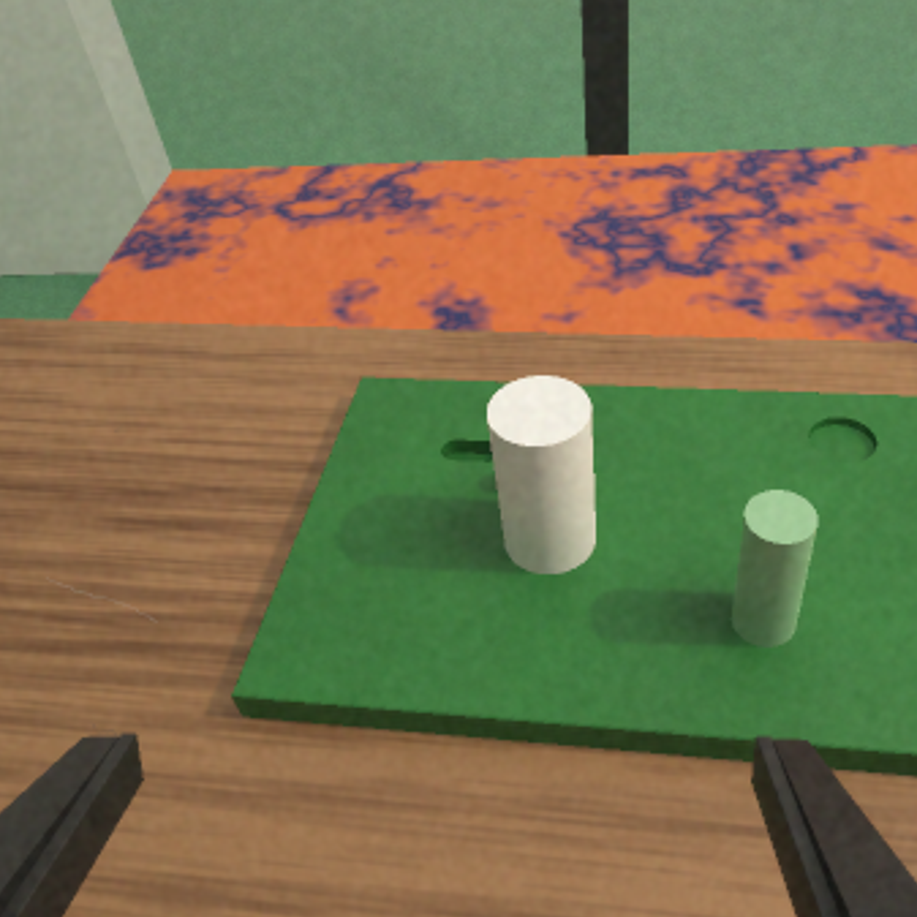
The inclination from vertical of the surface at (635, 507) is 90°.
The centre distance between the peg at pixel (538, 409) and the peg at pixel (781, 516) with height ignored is 6.4 centimetres.
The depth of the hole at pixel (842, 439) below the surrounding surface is 0.3 centimetres.
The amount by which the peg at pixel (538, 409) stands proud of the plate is 5.0 centimetres.
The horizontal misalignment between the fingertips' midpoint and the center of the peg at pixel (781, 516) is 10.9 centimetres.
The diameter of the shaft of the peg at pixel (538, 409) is 2.7 centimetres.
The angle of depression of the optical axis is 44°.
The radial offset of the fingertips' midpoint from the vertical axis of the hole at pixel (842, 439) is 18.3 centimetres.
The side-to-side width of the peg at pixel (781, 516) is 1.7 centimetres.
